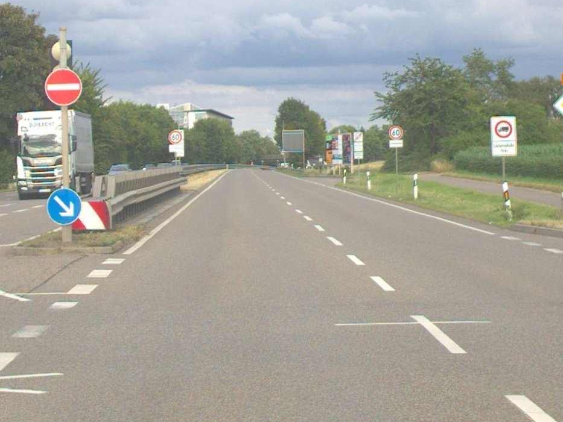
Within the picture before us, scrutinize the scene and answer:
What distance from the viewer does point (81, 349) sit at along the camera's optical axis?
1657 cm

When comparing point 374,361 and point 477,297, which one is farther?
point 477,297

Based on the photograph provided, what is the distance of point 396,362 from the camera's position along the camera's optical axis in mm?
15664

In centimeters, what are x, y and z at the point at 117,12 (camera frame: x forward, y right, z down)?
(3347, -267, -320)

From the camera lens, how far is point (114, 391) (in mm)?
13805

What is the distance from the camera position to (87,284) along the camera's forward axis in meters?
24.7

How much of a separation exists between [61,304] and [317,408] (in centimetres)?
928

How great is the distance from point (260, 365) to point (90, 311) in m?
5.76

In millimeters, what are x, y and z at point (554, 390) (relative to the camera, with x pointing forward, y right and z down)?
(13725, 1801, 1181)

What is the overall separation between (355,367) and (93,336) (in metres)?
3.32

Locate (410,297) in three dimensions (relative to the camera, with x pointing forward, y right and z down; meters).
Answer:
(22.85, 1.42, 0.94)

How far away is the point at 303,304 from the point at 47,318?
3.23m

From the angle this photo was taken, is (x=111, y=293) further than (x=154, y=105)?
No

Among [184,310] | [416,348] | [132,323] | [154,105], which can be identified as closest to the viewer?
[416,348]

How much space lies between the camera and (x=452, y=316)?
20.3 m

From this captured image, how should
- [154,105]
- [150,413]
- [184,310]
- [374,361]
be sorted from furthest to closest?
1. [154,105]
2. [184,310]
3. [374,361]
4. [150,413]

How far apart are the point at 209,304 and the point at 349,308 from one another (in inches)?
62.2

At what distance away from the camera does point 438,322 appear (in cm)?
1953

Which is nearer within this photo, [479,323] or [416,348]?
[416,348]

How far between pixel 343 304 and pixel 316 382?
7.64 meters

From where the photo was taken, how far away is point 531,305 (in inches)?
864

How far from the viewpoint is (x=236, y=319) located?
19.8 meters

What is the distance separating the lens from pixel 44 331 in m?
18.4
